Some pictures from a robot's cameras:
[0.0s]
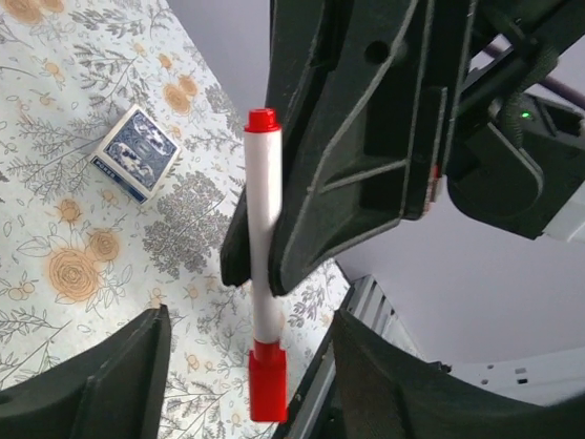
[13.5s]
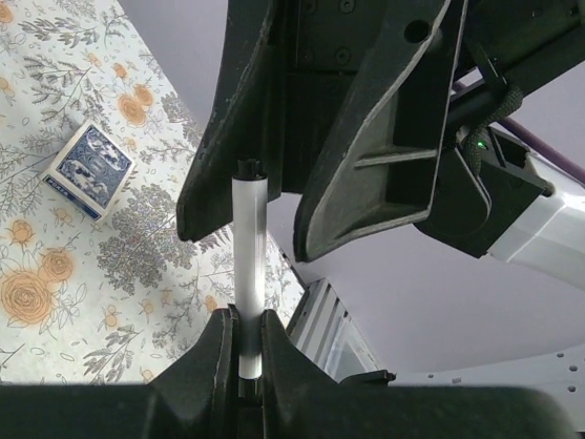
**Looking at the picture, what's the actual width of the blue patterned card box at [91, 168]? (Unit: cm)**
6.4

